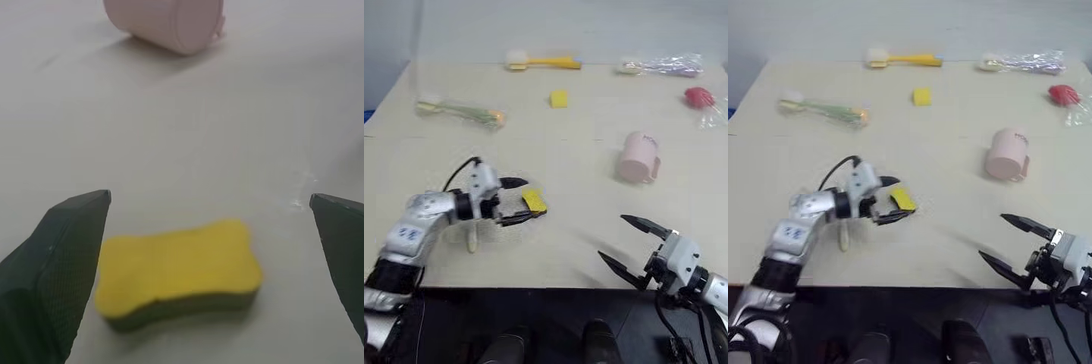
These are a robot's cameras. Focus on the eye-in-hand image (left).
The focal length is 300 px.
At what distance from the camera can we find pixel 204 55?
11.29 inches

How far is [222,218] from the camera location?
15.2 centimetres

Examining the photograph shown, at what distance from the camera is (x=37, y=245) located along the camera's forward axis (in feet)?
0.212

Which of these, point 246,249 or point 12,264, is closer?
point 12,264

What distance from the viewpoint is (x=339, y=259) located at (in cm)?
8.0

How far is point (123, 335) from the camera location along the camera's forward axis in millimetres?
117

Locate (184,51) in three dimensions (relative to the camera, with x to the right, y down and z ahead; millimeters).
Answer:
(2, -123, 281)

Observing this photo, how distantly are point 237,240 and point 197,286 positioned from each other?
27 millimetres

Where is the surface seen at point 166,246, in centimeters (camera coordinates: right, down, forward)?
(-0.6, 2.8, 13.1)

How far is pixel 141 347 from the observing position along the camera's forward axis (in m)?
0.114

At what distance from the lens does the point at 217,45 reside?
297mm

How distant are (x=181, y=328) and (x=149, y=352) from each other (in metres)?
0.015

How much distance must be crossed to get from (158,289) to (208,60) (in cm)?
22.8

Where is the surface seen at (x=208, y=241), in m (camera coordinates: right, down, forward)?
(0.012, 0.026, 0.132)

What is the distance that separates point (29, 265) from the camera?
60 mm

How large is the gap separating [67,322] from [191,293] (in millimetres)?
62

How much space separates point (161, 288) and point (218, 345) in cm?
3.1

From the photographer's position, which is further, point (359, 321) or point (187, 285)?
point (187, 285)

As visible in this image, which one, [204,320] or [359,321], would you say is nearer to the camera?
[359,321]

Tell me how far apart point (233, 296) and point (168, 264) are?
0.097 ft

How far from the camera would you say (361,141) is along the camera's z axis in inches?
7.61
